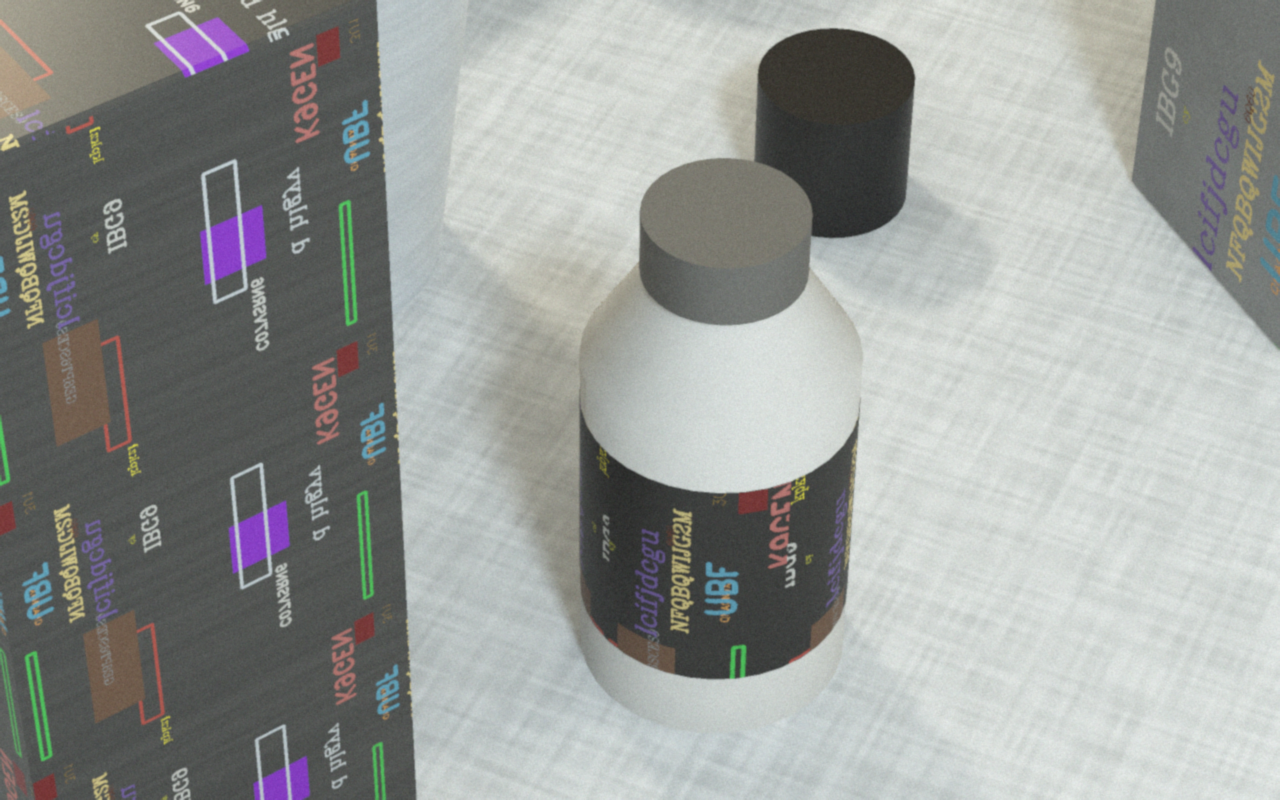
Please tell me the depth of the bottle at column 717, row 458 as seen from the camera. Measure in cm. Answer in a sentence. In camera coordinates, the bottle at column 717, row 458 has a depth of 62.5 centimetres.
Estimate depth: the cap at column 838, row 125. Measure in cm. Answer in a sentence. Along the camera's viewing axis, the cap at column 838, row 125 is 75.9 centimetres out.
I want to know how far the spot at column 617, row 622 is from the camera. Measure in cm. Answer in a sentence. Seen from the camera, the spot at column 617, row 622 lies at a depth of 66.5 centimetres.
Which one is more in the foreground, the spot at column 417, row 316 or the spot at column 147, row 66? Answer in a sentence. Of the spot at column 417, row 316 and the spot at column 147, row 66, the shallower in depth is the spot at column 147, row 66.
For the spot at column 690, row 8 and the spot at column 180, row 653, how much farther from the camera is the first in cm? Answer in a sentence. Relative to the spot at column 180, row 653, the spot at column 690, row 8 is further back by 25.5 centimetres.
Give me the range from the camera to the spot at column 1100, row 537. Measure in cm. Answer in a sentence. Measured from the camera, the spot at column 1100, row 537 is 71.4 centimetres away.
